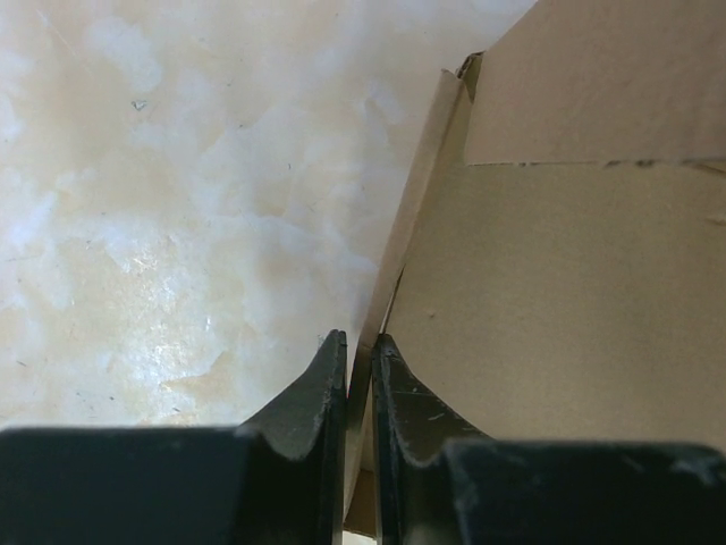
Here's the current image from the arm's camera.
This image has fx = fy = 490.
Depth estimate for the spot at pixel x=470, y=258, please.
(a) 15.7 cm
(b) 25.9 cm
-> (a)
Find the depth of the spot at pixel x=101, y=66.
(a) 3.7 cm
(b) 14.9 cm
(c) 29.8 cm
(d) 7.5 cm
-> (b)
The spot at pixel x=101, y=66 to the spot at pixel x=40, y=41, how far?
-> 2.0 cm.
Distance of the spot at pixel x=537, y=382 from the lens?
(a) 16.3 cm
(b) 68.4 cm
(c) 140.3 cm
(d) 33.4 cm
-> (a)
